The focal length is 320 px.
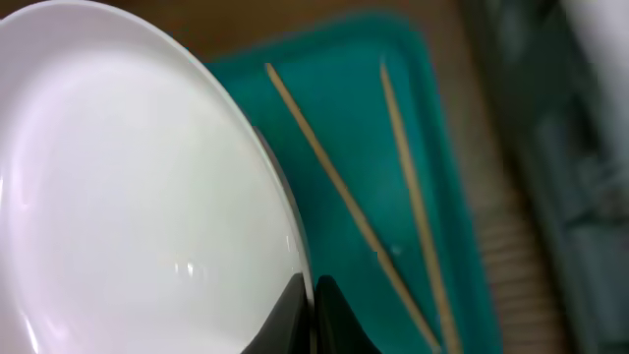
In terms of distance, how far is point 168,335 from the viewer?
11.1 cm

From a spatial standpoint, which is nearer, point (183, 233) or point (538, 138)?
point (183, 233)

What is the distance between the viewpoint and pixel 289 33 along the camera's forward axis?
251 millimetres

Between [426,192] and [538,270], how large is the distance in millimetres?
75

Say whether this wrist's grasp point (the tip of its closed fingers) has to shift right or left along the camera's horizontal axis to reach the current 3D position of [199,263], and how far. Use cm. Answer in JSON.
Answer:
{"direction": "left", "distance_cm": 3.7}

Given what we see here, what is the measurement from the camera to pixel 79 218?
120 millimetres

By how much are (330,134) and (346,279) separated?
0.100m

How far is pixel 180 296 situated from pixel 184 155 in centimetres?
4.9

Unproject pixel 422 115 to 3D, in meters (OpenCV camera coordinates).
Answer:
(0.072, -0.039, 0.209)

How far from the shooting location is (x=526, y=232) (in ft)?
0.605

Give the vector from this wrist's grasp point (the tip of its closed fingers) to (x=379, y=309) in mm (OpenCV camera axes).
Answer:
(43, 50, 107)

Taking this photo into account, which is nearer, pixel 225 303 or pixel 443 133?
pixel 225 303

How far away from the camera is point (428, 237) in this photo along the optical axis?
198 mm

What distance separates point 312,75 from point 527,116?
5.58 inches

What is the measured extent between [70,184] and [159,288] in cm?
5.3

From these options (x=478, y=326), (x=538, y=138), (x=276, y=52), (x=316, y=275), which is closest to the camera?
(x=538, y=138)

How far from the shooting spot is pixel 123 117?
10.8cm

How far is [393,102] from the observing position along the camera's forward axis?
217mm

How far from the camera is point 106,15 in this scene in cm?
9.7

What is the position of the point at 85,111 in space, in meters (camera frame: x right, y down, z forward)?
(-0.080, -0.023, 0.113)

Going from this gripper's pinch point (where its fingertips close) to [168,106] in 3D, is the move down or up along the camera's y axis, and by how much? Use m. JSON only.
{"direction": "up", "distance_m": 0.057}

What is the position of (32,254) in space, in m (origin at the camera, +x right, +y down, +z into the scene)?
(-0.115, 0.032, 0.130)

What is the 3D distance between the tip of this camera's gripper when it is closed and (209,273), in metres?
0.035

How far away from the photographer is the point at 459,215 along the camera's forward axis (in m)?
0.188

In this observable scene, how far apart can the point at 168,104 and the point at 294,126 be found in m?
0.141

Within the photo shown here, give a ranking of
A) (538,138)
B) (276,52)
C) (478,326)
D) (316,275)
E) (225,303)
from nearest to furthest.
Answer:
(225,303), (538,138), (478,326), (316,275), (276,52)
